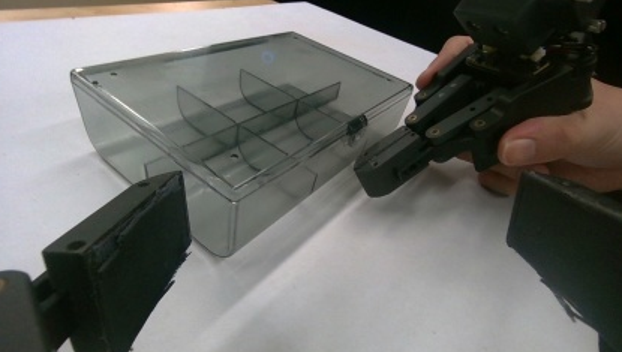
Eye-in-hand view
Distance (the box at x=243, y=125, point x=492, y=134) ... 141 millimetres.
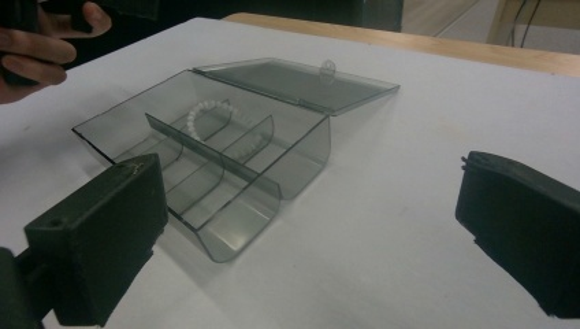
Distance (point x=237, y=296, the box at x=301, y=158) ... 94 millimetres.
